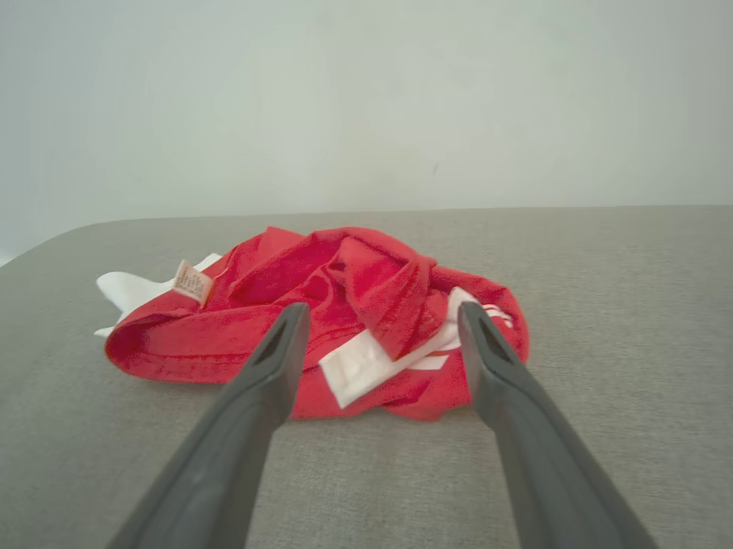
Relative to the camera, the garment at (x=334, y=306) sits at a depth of 225 mm.
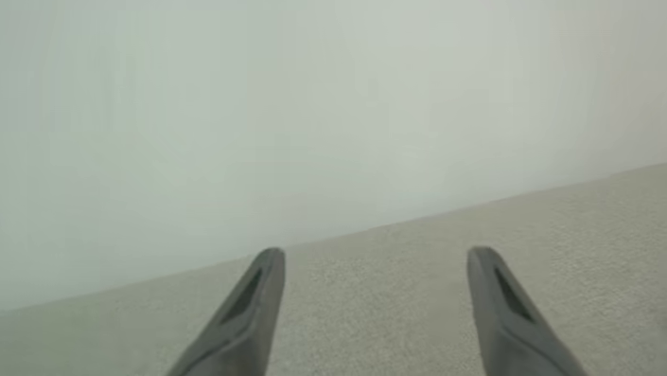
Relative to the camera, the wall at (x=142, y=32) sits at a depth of 429 mm.
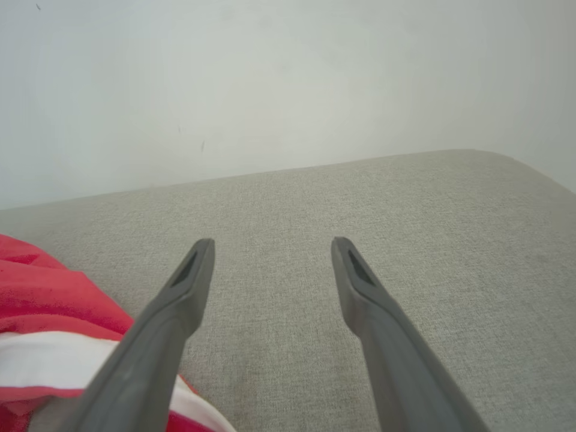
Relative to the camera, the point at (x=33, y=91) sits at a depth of 452 mm.
